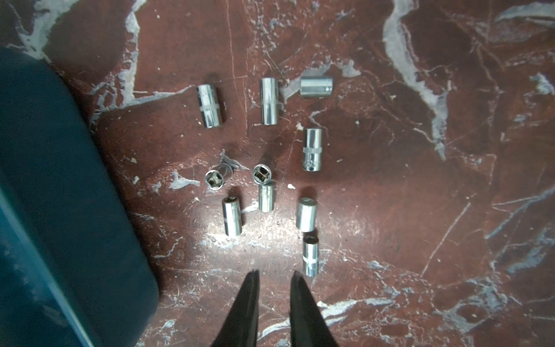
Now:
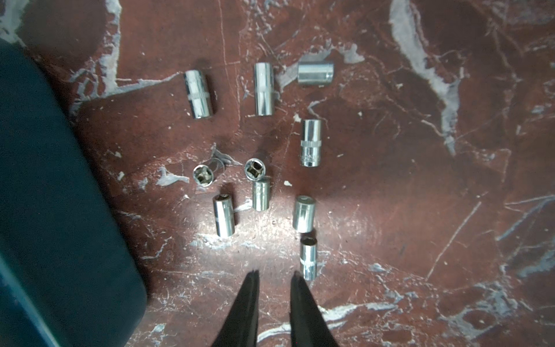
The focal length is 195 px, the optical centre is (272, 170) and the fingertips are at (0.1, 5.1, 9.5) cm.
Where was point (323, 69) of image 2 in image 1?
[323, 83]
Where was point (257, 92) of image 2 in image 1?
[263, 104]
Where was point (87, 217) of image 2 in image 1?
[107, 219]
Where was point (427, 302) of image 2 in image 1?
[423, 297]
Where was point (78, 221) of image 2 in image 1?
[100, 222]
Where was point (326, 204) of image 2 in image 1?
[327, 205]
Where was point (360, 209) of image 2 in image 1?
[358, 210]
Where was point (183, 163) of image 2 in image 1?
[194, 168]
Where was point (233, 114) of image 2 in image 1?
[240, 123]
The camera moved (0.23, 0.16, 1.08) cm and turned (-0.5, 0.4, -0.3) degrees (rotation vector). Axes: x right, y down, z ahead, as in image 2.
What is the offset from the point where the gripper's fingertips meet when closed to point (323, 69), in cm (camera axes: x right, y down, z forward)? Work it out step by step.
Match in image 1: (323, 83)
Lens distortion: small
Corrected for the turn = (323, 83) rotated by (0.5, -0.4, 0.3) degrees = (322, 81)
Parallax in y = 81 - 69 = 12 px
Pixels from centre = 81 - 170 = -89 px
Depth = (focal length * move down - pixels from centre * move ahead) / parallax = (195 * 0.16 - (-89) * 1.08) / 12 = (31.2 - (-96.12)) / 12 = 127.32 / 12 = 10.6 cm
Right of the camera ~ 2.7 cm
Down from the camera ~ -5.1 cm
From the fingertips = (right, down, depth) - fingertips = (2.7, -5.1, 10.6) - (0.1, 5.1, 9.5) = (2.6, -10.2, 1.1) cm
Is that point where the fingertips would close? no
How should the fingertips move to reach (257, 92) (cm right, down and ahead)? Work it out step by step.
Match in image 1: (263, 104)
Lens distortion: small
Corrected for the turn = (263, 104) rotated by (0.5, -0.4, 0.3) degrees = (262, 102)
Parallax in y = 102 - 92 = 10 px
Pixels from centre = 102 - 170 = -68 px
Depth = (focal length * move down - pixels from centre * move ahead) / parallax = (195 * 0.16 - (-68) * 1.08) / 10 = (31.2 - (-73.44)) / 10 = 104.64 / 10 = 10.5 cm
Right of the camera ~ -0.8 cm
Down from the camera ~ -3.9 cm
From the fingertips = (right, down, depth) - fingertips = (-0.8, -3.9, 10.5) - (0.1, 5.1, 9.5) = (-0.9, -9.0, 1.0) cm
Is that point where the fingertips would close? no
